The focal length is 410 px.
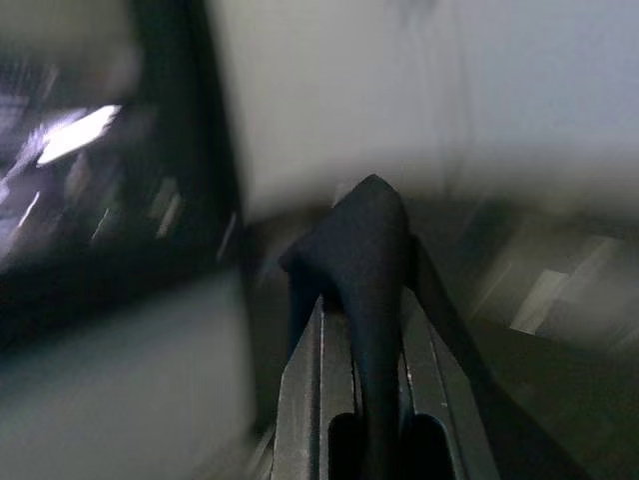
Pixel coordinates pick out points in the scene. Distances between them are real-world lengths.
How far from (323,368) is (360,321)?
0.01m

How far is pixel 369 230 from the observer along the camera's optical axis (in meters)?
0.10

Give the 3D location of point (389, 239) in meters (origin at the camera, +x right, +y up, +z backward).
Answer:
(0.016, -0.001, -0.094)

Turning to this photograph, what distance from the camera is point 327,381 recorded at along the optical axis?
7.2 centimetres

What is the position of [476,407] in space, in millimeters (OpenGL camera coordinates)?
(26, -29, -67)

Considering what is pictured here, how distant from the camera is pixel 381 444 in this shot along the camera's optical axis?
0.07 metres

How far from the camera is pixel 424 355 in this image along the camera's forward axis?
0.08m

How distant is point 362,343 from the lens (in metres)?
0.08

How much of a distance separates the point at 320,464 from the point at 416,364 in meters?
0.03

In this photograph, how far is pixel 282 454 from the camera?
0.06 metres

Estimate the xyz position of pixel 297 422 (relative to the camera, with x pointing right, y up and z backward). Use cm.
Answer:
(-0.4, -3.1, -6.7)

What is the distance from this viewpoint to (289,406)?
69mm

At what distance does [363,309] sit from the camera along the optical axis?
8.2cm

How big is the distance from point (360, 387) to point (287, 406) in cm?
1.4

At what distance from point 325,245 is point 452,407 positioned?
0.04 meters

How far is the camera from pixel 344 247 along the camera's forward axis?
94 mm

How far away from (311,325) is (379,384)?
0.058ft
